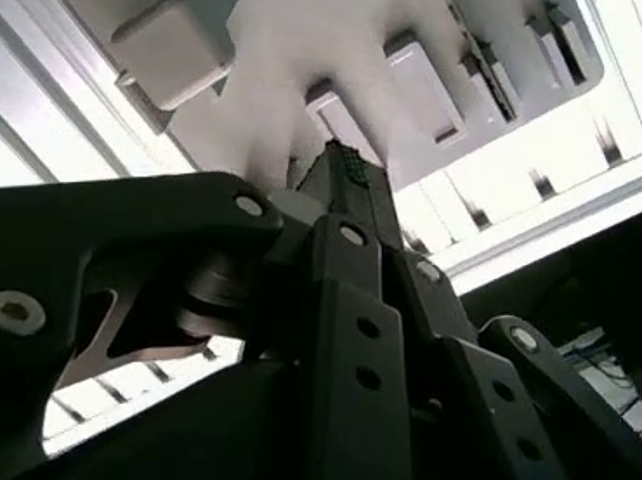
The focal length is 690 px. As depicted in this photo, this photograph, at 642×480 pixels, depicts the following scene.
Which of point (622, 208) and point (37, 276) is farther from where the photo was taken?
point (622, 208)

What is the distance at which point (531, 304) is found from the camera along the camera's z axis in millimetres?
1381

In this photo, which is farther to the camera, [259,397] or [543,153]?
[543,153]

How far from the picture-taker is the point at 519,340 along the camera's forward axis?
0.400 ft

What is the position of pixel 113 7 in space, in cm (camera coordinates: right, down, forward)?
(-10.2, -11.4, 33.2)

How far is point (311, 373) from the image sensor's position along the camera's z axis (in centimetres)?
8.6

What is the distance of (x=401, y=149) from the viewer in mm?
370

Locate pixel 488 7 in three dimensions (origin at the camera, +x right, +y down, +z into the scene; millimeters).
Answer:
(80, -112, 331)

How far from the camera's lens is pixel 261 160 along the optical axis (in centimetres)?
37.5

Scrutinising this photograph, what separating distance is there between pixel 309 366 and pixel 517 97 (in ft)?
0.909

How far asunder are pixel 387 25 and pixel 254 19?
0.214 feet

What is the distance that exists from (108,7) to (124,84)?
4.9 centimetres

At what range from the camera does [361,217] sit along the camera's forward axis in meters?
0.142

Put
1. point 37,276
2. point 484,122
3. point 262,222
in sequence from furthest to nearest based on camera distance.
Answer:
point 484,122, point 262,222, point 37,276

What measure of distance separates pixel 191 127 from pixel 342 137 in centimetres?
8.1

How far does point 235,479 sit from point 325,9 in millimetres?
292

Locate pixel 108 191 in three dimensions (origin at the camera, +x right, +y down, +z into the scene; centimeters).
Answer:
(-3.2, -0.7, 10.1)

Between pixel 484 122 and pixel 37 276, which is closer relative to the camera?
pixel 37 276

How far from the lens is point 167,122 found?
0.332 m

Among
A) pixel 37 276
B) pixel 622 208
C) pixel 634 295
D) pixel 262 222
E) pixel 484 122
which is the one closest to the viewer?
pixel 37 276

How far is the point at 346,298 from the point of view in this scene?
0.100m

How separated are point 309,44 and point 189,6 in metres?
0.148

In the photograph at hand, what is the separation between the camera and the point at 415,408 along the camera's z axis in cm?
10.4
